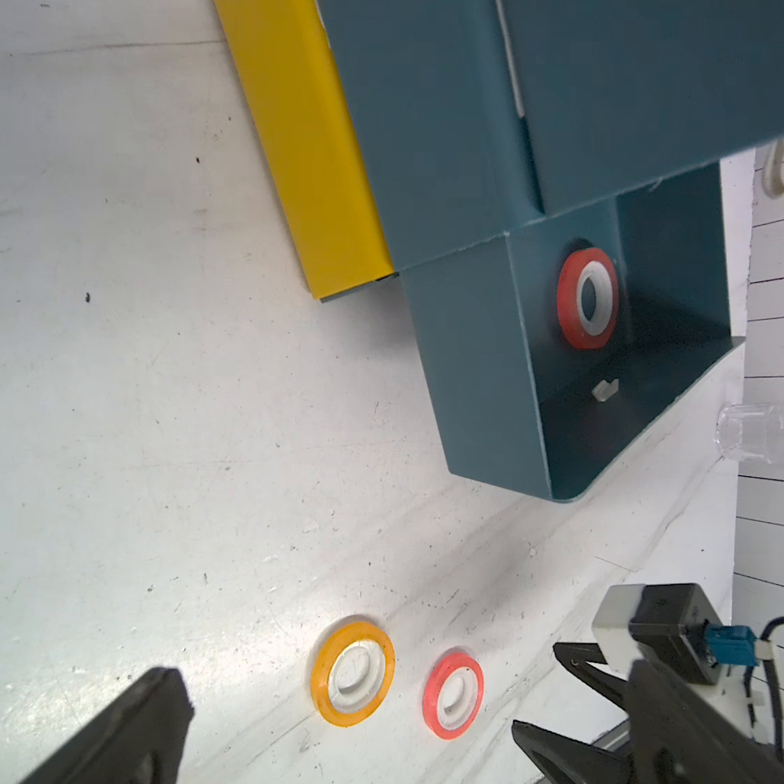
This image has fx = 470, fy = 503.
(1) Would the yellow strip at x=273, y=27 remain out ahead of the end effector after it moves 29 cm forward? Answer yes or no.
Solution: no
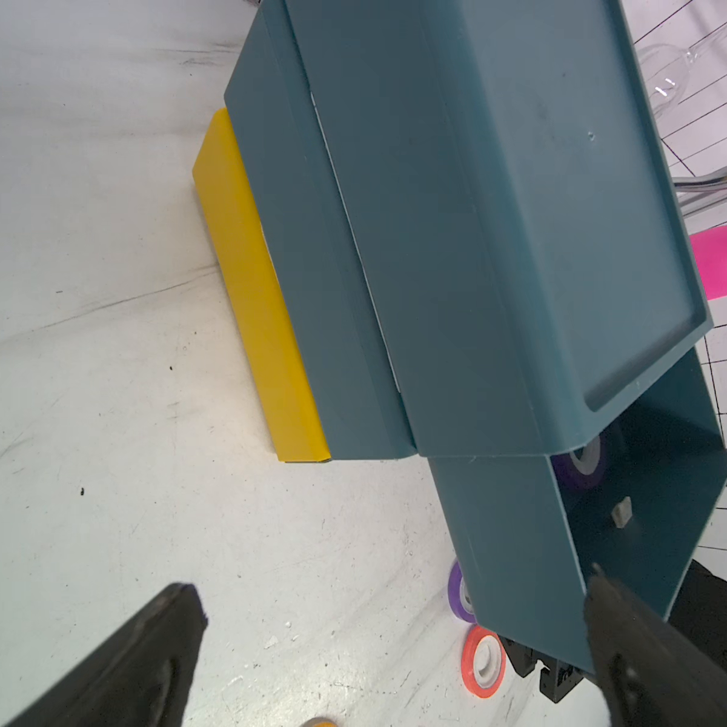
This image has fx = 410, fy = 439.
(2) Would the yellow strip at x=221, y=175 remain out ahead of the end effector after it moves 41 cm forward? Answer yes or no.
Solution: no
